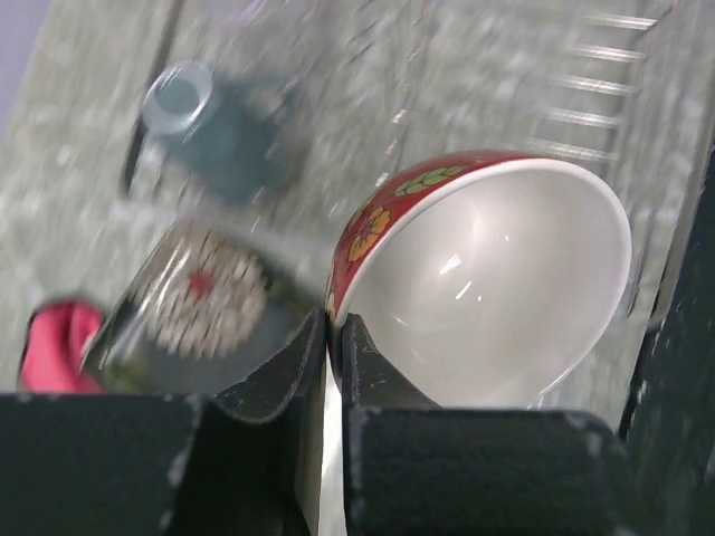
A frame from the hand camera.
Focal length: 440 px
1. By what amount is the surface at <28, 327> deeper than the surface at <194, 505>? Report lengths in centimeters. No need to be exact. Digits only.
41
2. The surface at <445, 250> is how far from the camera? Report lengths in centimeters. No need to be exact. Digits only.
18
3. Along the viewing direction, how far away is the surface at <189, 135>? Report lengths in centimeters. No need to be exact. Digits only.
30
